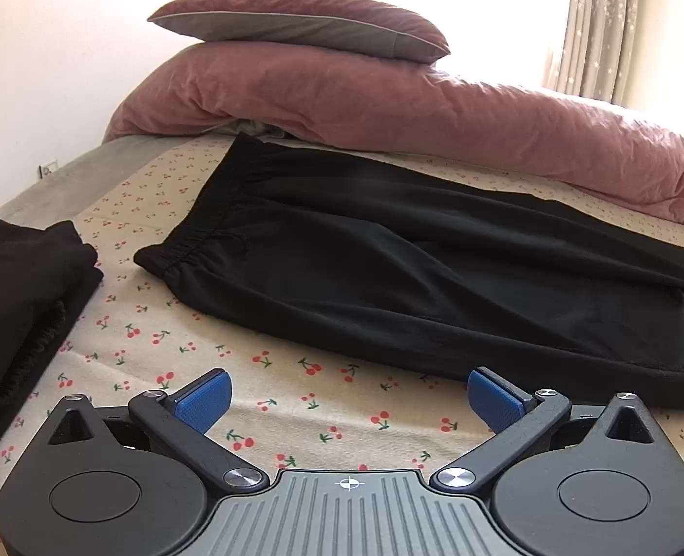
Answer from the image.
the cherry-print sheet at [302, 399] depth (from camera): 22.5 cm.
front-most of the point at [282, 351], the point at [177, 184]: The point at [282, 351].
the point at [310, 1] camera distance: 55.5 cm.
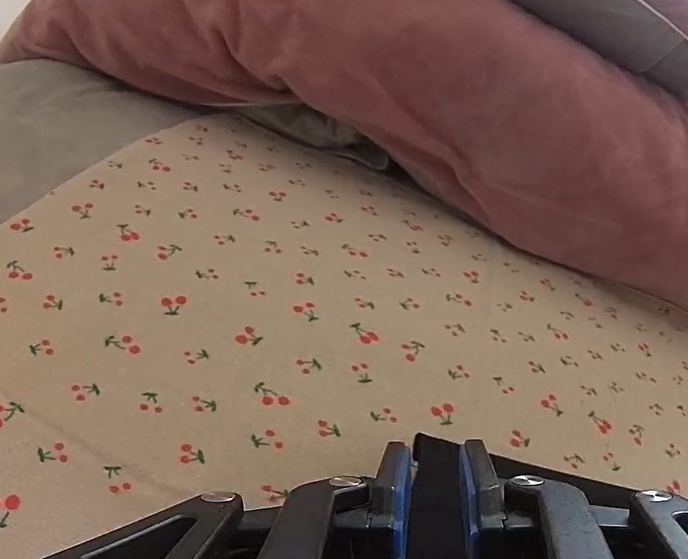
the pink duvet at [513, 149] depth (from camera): 42.9 cm.
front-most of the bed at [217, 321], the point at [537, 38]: The bed at [217, 321].
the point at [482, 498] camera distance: 9.9 cm.
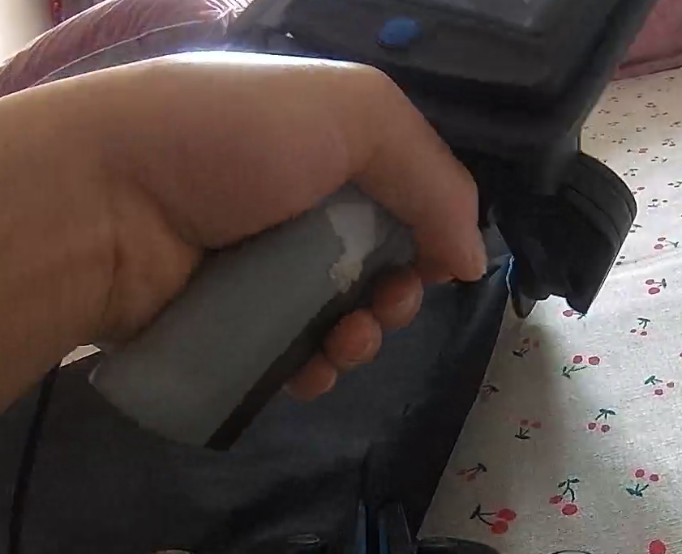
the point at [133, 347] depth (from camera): 12.4 cm.
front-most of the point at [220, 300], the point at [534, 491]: The point at [220, 300].
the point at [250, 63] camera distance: 12.0 cm.
